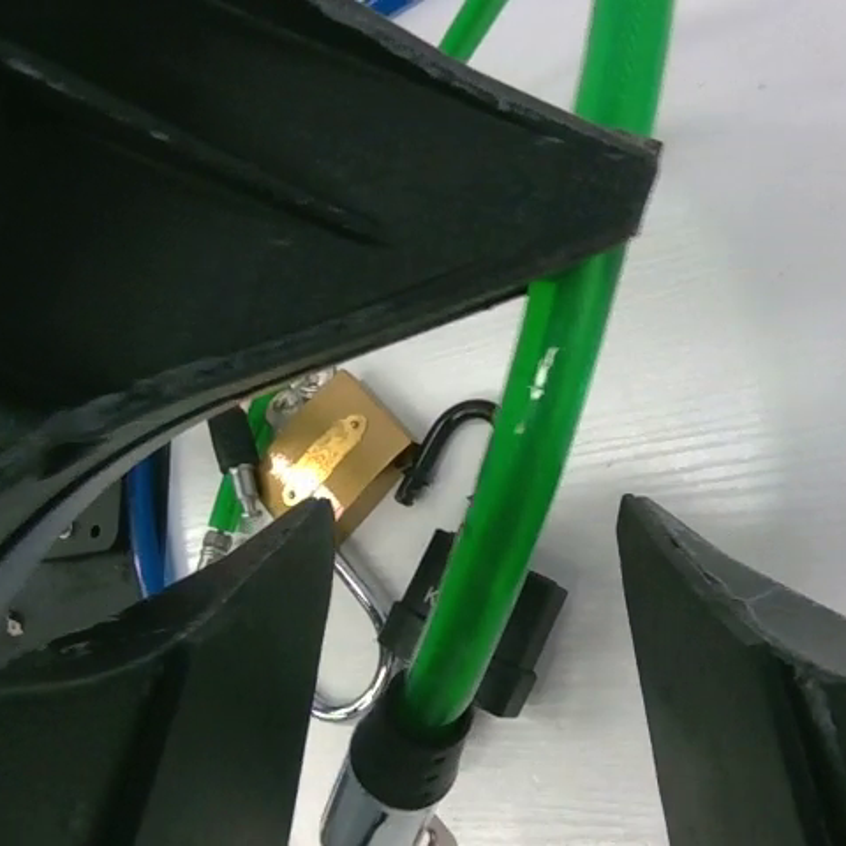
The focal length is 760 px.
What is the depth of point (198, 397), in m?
0.10
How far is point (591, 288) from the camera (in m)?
0.11
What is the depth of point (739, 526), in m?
0.26
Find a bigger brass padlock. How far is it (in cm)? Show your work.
Location: (335, 459)
Edge pixels: (288, 420), (375, 507)
Size in pixels = √((375 - 288)² + (507 - 420)²) = 123 px
Actual size ≈ 5.4 cm
Depth = focal length × actual size / size in pixels = 760 × 5.4 / 123 = 33.4 cm
